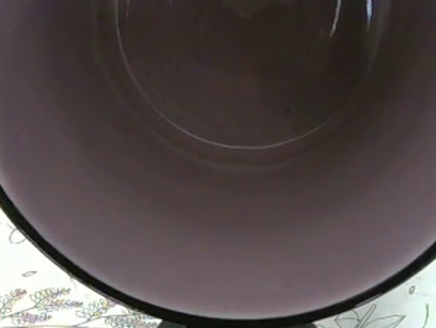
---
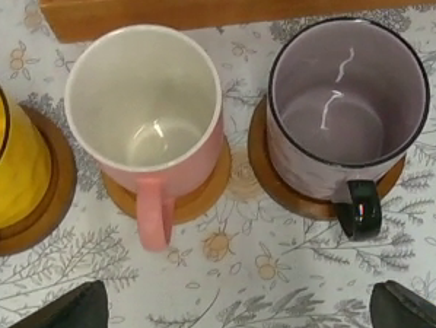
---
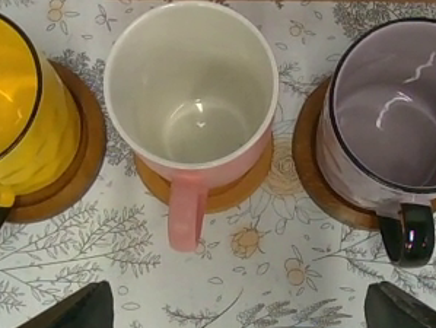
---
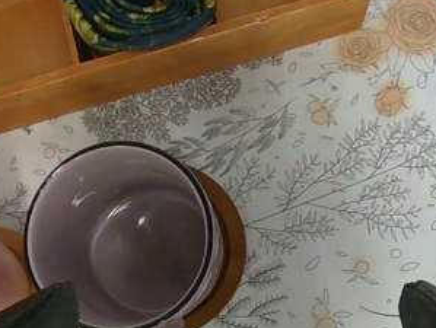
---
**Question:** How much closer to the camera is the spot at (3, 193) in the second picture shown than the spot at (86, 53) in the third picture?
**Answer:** 2.4 inches

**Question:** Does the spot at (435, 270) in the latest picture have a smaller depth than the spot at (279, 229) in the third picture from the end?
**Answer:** yes

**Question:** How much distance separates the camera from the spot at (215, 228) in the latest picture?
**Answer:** 10.3 inches

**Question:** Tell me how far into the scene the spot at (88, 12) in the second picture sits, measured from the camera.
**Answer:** 15.9 inches

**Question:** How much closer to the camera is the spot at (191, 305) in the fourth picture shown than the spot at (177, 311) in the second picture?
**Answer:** 4.4 inches

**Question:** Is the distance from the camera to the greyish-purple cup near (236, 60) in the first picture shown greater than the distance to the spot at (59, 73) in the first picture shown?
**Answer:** yes

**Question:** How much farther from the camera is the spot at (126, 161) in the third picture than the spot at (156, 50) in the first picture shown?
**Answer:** 8.2 inches

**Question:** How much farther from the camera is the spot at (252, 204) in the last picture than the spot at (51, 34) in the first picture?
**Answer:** 9.4 inches

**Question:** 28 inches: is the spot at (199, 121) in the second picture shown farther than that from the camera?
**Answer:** no

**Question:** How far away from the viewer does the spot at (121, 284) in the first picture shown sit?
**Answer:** 3.8 inches

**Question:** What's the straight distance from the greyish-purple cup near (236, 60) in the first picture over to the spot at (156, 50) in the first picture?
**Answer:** 0.9 inches

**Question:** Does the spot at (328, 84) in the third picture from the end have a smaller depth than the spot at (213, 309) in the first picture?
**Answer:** no

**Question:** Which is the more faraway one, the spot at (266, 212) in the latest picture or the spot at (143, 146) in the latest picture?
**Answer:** the spot at (266, 212) in the latest picture

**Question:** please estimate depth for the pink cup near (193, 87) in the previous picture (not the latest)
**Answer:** 14.1 inches

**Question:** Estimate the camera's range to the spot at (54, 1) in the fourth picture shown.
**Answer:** 15.5 inches

